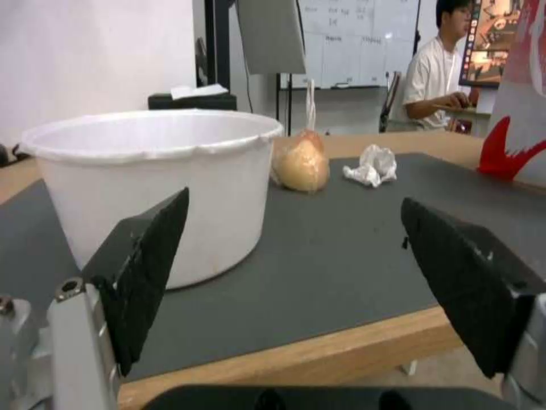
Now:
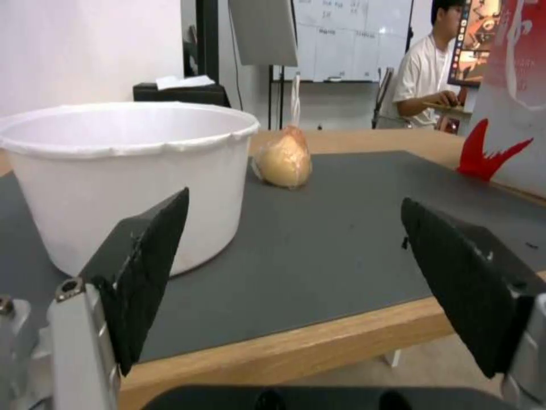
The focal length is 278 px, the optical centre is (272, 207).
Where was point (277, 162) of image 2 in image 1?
[295, 166]
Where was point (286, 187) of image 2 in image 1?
[305, 191]
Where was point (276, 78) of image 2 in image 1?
[283, 86]
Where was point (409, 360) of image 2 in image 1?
[426, 369]
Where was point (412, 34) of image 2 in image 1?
[419, 37]
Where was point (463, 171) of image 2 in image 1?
[484, 171]
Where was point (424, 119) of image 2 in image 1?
[435, 122]
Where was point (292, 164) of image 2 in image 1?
[310, 168]
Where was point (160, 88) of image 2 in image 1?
[174, 98]
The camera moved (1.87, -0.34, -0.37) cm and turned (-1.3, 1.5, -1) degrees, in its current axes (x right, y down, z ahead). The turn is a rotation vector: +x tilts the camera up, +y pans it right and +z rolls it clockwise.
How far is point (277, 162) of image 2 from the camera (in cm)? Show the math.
Same point in image 1: (295, 166)
Lens distortion: small, but non-square pixels can throw off triangulation
Estimated depth ≈ 43.3 cm
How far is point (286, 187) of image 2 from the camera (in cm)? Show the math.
Same point in image 1: (305, 191)
Lens distortion: small
Corrected for the turn = (305, 191) rotated by (1.3, -1.5, 1) degrees = (298, 185)
Parallax in x = 298 - 286 = 12 px
Pixels from centre = 298 - 272 = 26 px
Depth = (focal length · move right - pixels from centre · move ahead) / parallax = (278 · 1.87 - 26 · (-0.37)) / 12 = (519.86 - (-9.62)) / 12 = 529.48 / 12 = 44.1 cm
